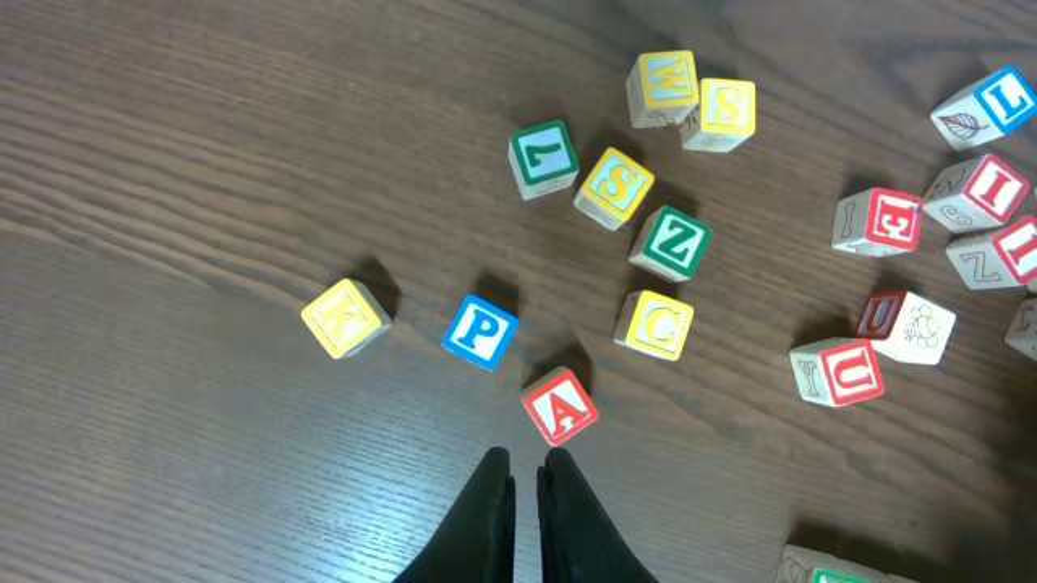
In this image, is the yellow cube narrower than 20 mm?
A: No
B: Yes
A
